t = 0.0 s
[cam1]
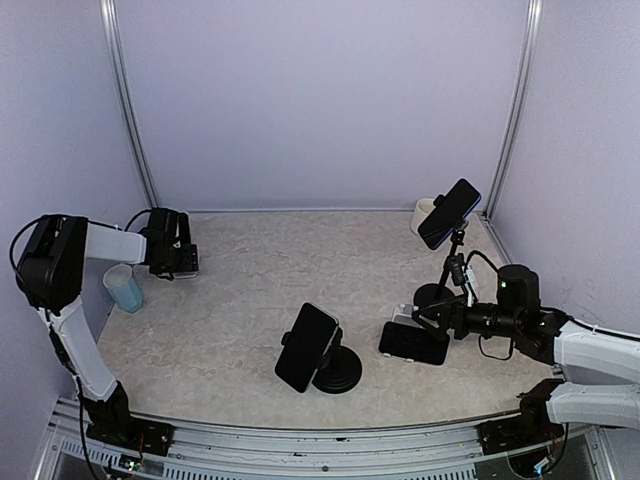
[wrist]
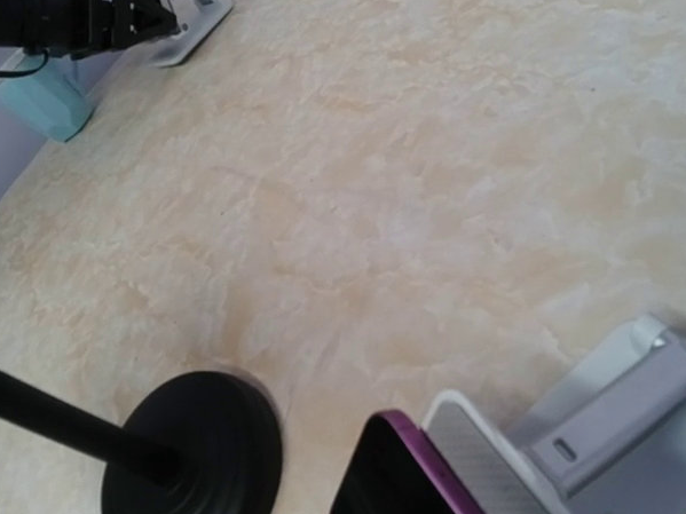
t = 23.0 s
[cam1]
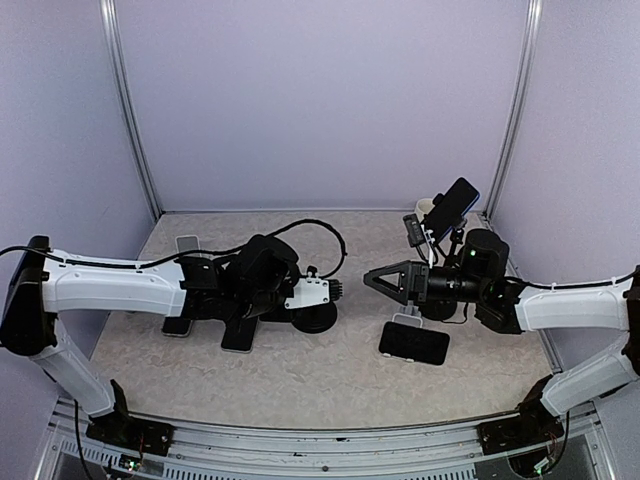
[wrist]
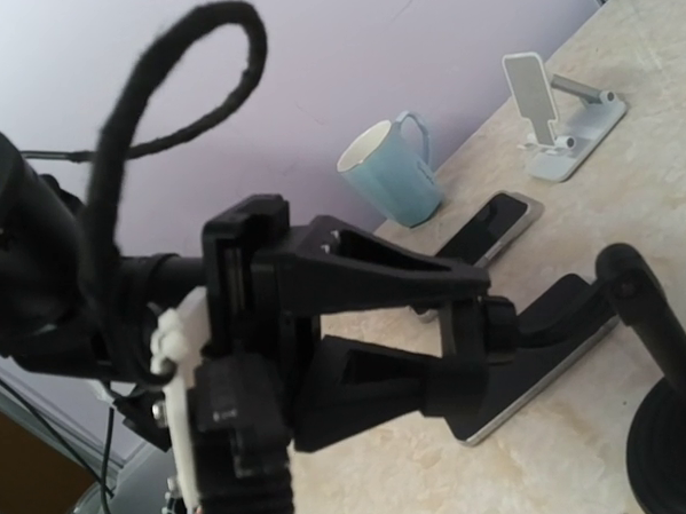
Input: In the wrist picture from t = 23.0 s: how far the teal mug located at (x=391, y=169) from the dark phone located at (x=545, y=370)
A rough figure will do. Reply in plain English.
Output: Measured in 3D, the distance from the teal mug located at (x=391, y=169) to the dark phone located at (x=545, y=370) is 0.32m.
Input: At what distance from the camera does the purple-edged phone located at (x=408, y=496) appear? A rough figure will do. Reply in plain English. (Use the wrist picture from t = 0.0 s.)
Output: The distance between the camera and the purple-edged phone located at (x=408, y=496) comes out to 0.17m.
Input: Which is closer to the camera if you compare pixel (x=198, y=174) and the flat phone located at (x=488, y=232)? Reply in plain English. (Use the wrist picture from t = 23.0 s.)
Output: Weighing pixel (x=198, y=174) against the flat phone located at (x=488, y=232) for camera distance, the nearer is the flat phone located at (x=488, y=232).
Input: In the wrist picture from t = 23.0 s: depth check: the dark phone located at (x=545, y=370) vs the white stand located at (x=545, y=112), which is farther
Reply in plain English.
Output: Comparing how far the dark phone located at (x=545, y=370) and the white stand located at (x=545, y=112) are from the camera, the farther is the white stand.
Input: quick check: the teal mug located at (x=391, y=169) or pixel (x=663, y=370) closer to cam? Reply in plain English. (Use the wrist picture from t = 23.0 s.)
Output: Of pixel (x=663, y=370) and the teal mug located at (x=391, y=169), the one nearer the lens is pixel (x=663, y=370).
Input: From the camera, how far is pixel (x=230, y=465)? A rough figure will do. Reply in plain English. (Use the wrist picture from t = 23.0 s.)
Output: Pixel (x=230, y=465) lies at roughly 0.13m from the camera.
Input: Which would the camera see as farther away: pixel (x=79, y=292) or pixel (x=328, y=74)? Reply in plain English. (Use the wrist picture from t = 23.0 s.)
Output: Of pixel (x=79, y=292) and pixel (x=328, y=74), the camera is farther from pixel (x=328, y=74).
